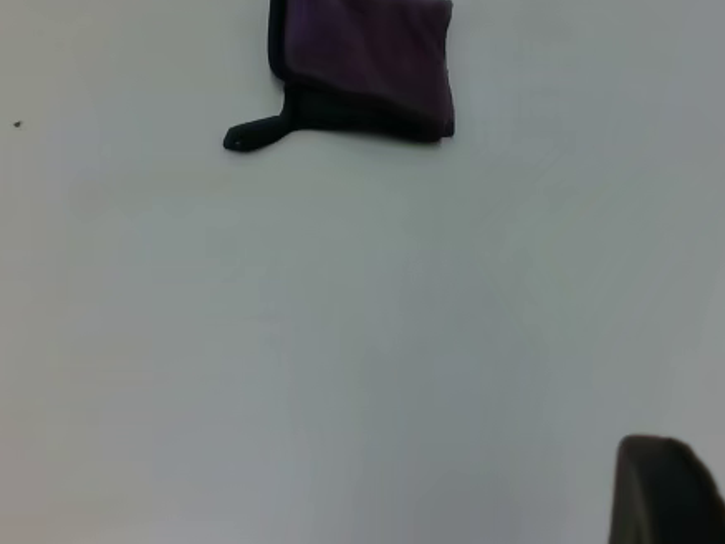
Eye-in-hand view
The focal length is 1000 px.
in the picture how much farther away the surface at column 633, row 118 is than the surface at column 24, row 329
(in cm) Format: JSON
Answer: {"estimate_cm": 9.0}
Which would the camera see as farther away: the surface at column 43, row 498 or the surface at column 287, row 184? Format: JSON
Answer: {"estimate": "surface at column 287, row 184"}
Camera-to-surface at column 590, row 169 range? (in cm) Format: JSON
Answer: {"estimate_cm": 57.9}
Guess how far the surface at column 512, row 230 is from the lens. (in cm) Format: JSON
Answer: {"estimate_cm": 55.5}
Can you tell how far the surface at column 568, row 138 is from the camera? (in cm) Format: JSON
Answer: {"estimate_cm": 59.0}
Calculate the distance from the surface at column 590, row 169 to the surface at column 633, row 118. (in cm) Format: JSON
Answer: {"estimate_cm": 4.9}
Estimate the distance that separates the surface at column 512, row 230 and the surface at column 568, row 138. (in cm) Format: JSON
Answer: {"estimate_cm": 7.6}
